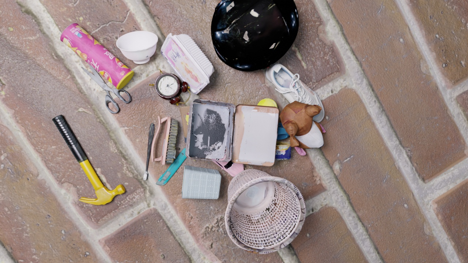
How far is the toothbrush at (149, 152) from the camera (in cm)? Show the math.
Edges: (152, 123), (145, 180)
Physical size across the line of sight ≈ 18.0 cm
Size in the image = √((152 − 145)² + (180 − 123)²) = 57 px
Focal length ≈ 340 px
Depth = focal length × physical size ÷ size in the image = 340 × 18.0 ÷ 57 = 107.4 cm
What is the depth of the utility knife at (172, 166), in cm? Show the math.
Edges: (185, 148), (156, 184)
Physical size across the line of sight ≈ 14.5 cm
Size in the image = √((185 − 156)² + (184 − 148)²) = 46 px
Depth = focal length × physical size ÷ size in the image = 340 × 14.5 ÷ 46 = 107.2 cm
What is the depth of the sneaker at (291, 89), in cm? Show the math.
Edges: (269, 67), (323, 118)
Physical size across the line of sight ≈ 22.9 cm
Size in the image = √((323 − 269)² + (118 − 67)²) = 74 px
Depth = focal length × physical size ÷ size in the image = 340 × 22.9 ÷ 74 = 105.2 cm
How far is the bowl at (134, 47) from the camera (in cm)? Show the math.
Edges: (115, 44), (156, 44)
Physical size across the line of sight ≈ 12.0 cm
Size in the image = 156 − 115 = 41 px
Depth = focal length × physical size ÷ size in the image = 340 × 12.0 ÷ 41 = 99.5 cm
